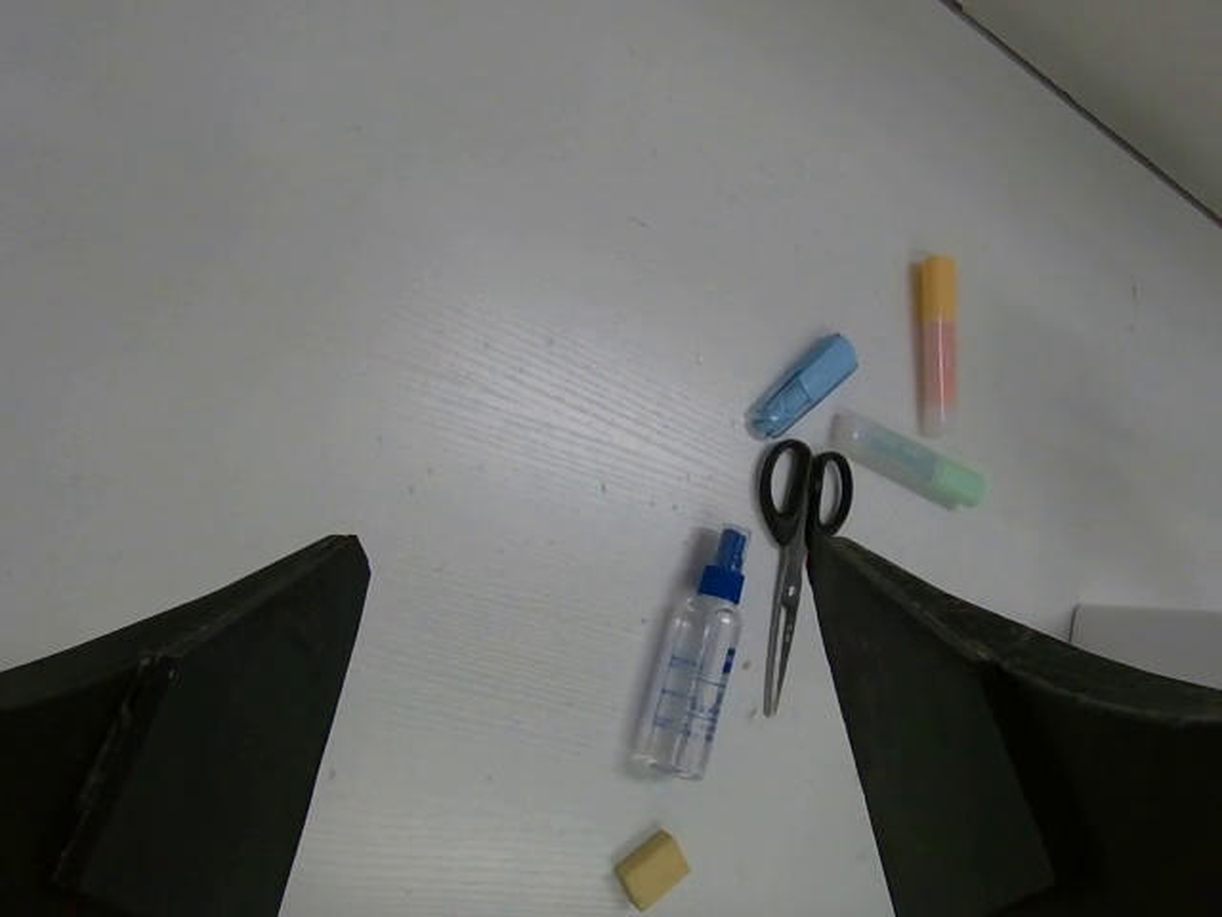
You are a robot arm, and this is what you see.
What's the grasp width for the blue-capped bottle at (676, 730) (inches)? ~1.5 inches.
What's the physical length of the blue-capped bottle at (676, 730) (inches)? ~5.1 inches.
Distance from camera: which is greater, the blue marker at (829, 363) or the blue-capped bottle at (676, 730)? The blue marker.
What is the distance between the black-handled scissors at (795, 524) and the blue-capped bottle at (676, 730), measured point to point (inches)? ~5.4 inches.
